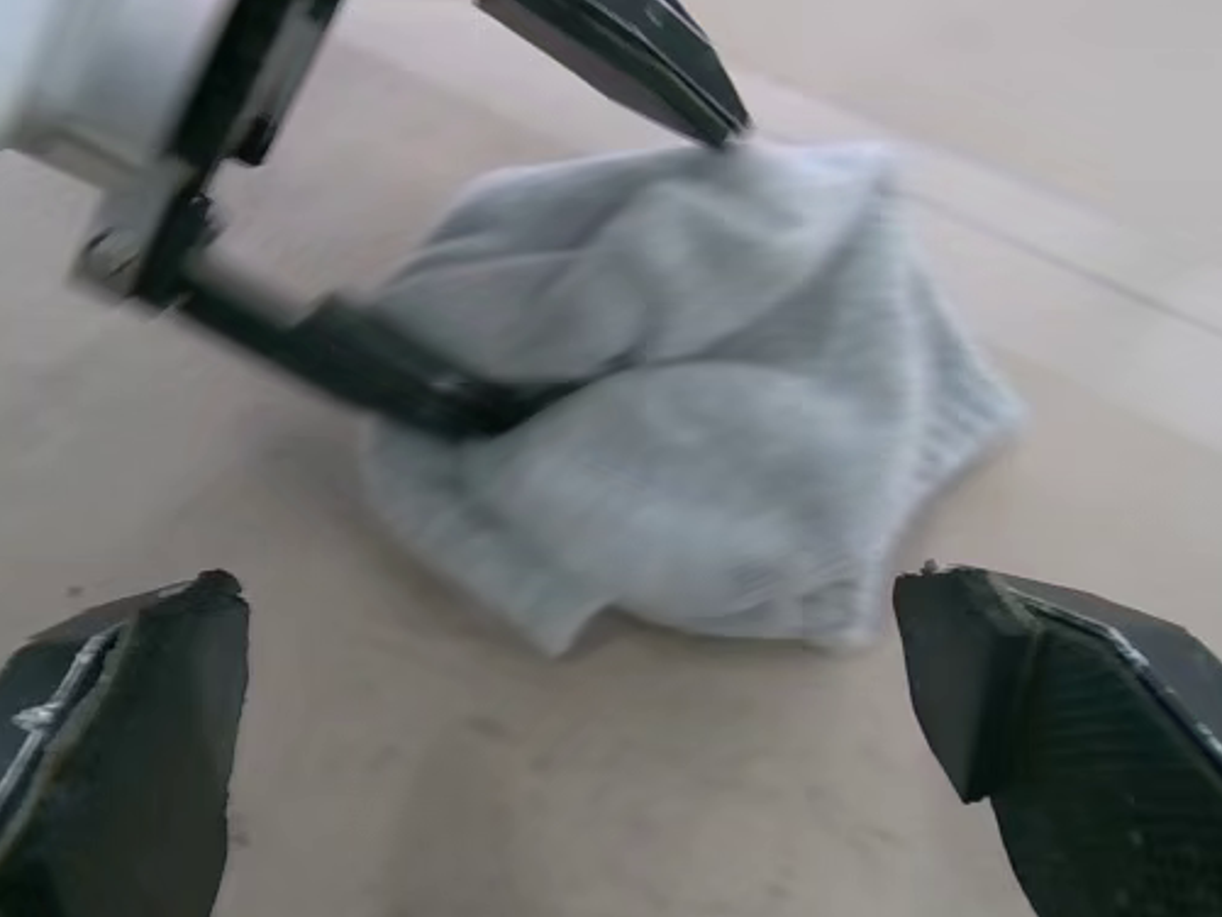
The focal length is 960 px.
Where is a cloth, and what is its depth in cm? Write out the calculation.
Position in the image: (786, 396)
Edge pixels: (682, 150), (699, 632)
Apparent size = sqrt((699 - 682)^2 + (632 - 150)^2) = 482 px
True size: about 8.7 cm
Distance = focal length * true size / apparent size = 960 * 8.7 / 482 = 17.3 cm
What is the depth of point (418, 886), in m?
0.143
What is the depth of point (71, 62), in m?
0.102
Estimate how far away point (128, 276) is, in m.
0.144
